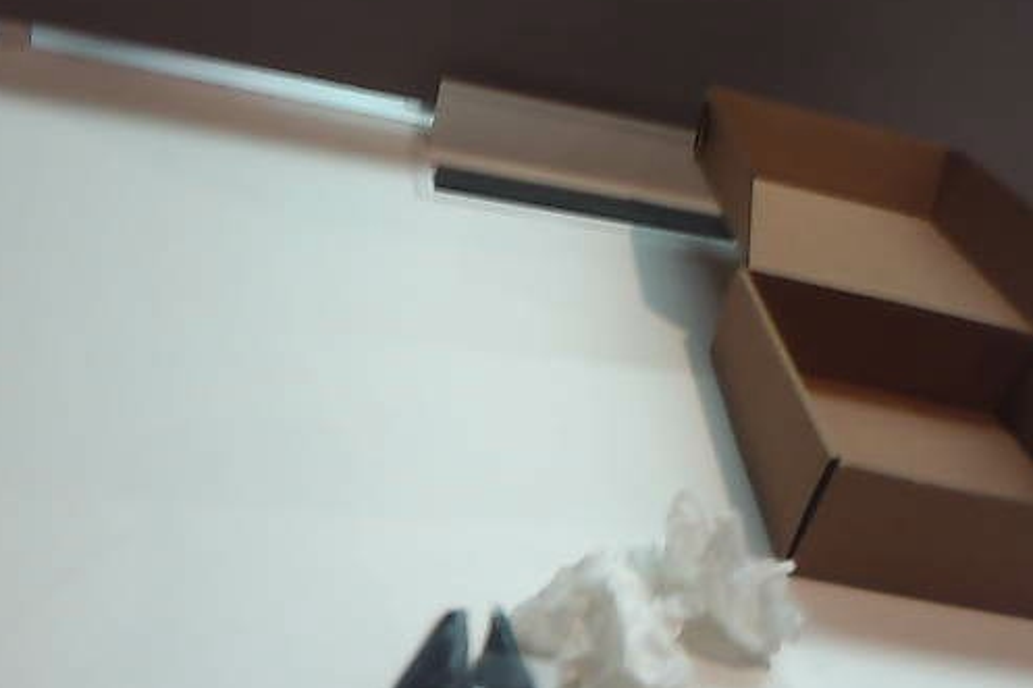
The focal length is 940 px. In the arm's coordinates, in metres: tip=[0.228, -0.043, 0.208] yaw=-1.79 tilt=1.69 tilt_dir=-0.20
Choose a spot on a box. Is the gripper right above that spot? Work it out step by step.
Box: at (967, 570)
Going straight down, the gripper lands: below the image
Error right in the image ≈ 0.231 m
Error up in the image ≈ 0.269 m
Image right, in the arm's axes = (cos(yaw), sin(yaw)) = (cos(-1.79), sin(-1.79)) = (-0.217, -0.976)
Image up, in the arm's axes = (-sin(yaw), cos(yaw)) = (0.976, -0.217)
Move = error right · image right + error up · image up = 0.231 · (-0.217, -0.976) + 0.269 · (0.976, -0.217) = (0.212, -0.284) m
Goal = tip + move = (0.228, -0.043) + (0.212, -0.284) = (0.440, -0.327) m
Distance to move = √(0.212² + (-0.284)²) = 0.354 m
Lined up (within 0.02 m)? 0.354 ≥ 0.02, so no
